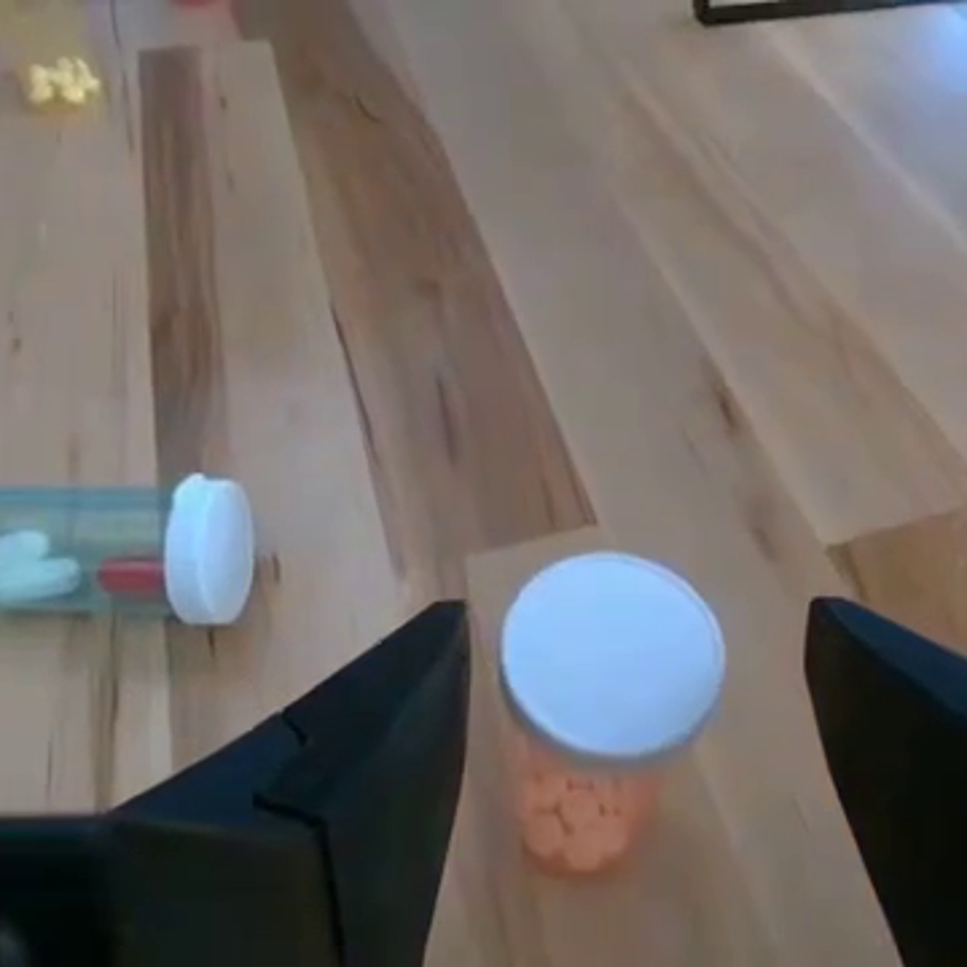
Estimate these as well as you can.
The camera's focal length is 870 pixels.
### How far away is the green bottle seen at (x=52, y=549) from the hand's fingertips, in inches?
That's about 4.9 inches.

